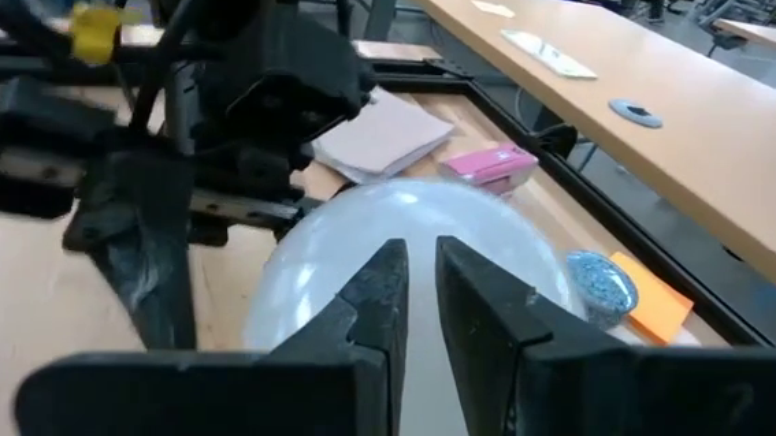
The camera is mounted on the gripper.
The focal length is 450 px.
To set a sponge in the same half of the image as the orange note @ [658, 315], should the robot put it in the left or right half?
Right
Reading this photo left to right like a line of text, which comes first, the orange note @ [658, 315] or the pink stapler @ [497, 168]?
The pink stapler
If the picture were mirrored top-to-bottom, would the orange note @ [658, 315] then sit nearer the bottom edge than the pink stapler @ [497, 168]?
No
